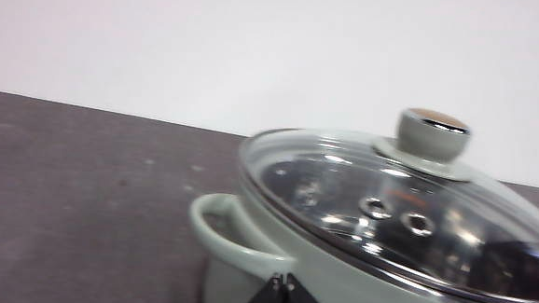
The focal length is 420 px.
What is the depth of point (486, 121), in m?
0.89
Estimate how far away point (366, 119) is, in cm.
83.2
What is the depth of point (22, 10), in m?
0.63
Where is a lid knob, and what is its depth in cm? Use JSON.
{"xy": [430, 135], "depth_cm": 26.1}
